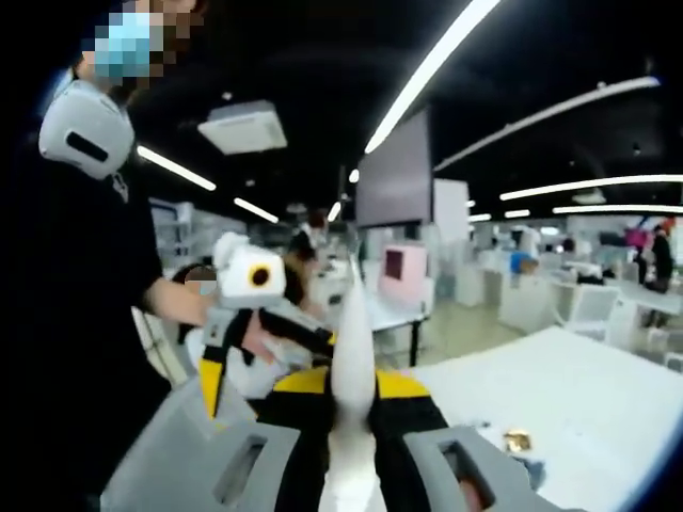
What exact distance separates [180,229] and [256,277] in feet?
18.19

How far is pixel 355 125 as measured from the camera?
2644 mm

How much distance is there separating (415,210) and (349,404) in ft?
1.93

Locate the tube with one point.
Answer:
(353,341)

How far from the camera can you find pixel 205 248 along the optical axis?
4439 millimetres

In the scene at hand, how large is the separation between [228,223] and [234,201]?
57.6 cm

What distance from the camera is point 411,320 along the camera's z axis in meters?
0.71

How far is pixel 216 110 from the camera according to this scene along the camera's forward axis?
1701 millimetres

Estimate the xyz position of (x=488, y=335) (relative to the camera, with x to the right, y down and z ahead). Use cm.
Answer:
(160.1, 82.5, 229.8)

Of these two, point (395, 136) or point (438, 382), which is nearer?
point (438, 382)

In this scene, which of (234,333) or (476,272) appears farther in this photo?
(476,272)

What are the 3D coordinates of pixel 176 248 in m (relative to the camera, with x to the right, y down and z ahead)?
(-4.063, -0.431, 3.977)

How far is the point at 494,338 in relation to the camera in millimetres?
2178

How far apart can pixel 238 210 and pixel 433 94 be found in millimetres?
4752

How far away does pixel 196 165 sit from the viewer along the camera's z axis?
10.431 ft

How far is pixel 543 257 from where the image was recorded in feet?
9.18

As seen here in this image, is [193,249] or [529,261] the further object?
[193,249]

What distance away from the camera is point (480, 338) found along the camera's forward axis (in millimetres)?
2246
